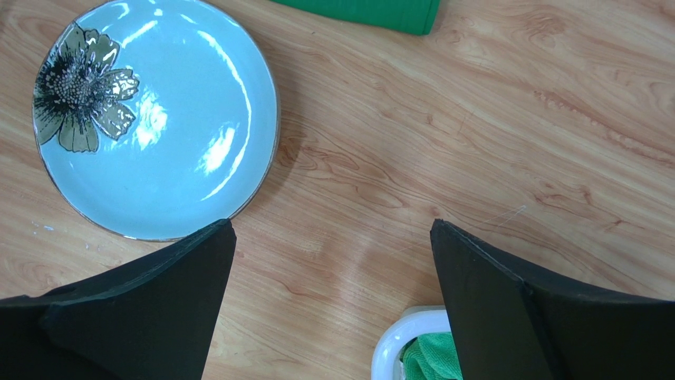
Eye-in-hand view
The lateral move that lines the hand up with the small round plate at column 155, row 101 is 0.150 m to the left.
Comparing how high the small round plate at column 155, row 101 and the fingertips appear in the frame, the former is higher.
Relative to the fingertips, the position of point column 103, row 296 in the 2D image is lower.
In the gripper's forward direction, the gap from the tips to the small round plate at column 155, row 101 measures 0.156 m.
